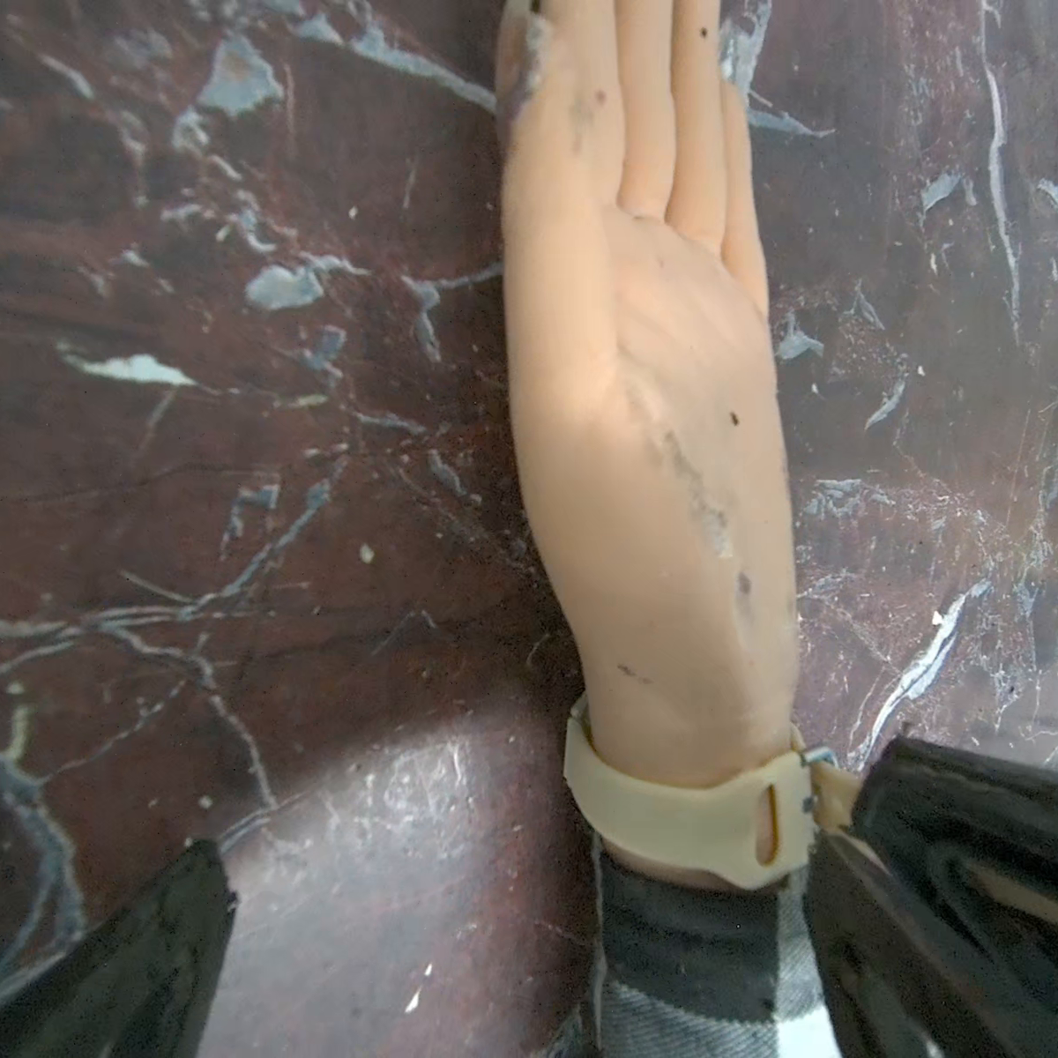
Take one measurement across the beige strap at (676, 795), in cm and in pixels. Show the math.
Actual size ≈ 4.8 cm
Edge pixels: (566, 779), (811, 815)
Apparent size = sqrt((811 - 566)^2 + (815 - 779)^2) = 248 px
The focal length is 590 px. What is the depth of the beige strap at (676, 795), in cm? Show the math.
Distance from the camera = focal length * actual size / apparent size = 590 * 4.8 / 248 = 11.4 cm
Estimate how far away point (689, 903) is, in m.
0.111
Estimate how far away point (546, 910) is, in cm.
14.9
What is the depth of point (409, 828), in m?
0.126
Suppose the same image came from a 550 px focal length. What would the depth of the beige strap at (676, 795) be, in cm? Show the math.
Distance from the camera = focal length * actual size / apparent size = 550 * 4.8 / 248 = 10.6 cm
